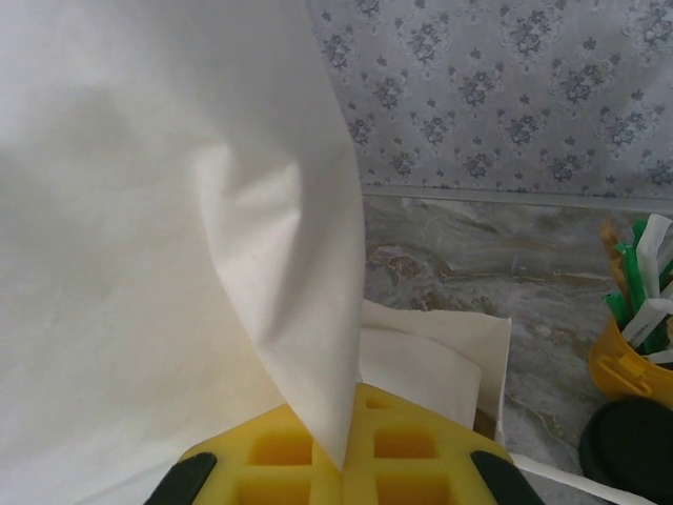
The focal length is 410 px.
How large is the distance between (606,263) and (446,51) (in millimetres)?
325

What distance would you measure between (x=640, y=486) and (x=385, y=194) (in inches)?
19.20

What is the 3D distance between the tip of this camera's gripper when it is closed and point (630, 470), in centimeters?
36.1

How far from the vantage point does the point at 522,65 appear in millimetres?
471

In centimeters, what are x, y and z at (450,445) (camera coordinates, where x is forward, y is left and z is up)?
(6.5, -1.8, -3.1)

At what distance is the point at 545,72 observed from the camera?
470mm

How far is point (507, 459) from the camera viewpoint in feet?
0.200

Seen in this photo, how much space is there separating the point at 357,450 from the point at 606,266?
54.6 centimetres

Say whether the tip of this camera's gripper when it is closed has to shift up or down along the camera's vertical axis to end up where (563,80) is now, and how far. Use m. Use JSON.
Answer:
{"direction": "up", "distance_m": 0.235}

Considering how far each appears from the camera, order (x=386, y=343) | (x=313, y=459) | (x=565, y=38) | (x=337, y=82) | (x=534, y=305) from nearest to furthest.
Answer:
(x=313, y=459) → (x=386, y=343) → (x=565, y=38) → (x=534, y=305) → (x=337, y=82)

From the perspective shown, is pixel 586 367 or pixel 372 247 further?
pixel 372 247

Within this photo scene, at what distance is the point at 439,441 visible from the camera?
0.218ft

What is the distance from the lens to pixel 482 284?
53.5 cm

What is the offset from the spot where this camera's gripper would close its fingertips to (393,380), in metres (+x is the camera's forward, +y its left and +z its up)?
(0.162, -0.034, -0.044)

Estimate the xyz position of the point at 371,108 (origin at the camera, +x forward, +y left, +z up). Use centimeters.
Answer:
(59.2, -4.9, 20.8)

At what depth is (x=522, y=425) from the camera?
0.427 metres

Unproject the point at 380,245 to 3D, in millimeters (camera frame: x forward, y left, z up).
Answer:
(620, -63, 11)

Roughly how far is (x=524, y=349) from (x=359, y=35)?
1.405ft

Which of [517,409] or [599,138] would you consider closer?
[517,409]

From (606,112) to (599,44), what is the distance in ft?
0.286

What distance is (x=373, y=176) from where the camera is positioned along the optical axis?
2.315 feet

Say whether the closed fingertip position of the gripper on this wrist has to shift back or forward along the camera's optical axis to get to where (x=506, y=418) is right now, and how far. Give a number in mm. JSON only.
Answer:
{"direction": "forward", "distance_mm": 342}

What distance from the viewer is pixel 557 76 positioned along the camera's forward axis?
0.468 metres

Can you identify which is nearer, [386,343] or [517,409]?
[386,343]

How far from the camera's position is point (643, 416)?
35.0cm

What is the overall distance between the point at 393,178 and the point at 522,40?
288mm

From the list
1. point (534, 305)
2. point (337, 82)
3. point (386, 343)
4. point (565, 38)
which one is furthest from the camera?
point (337, 82)
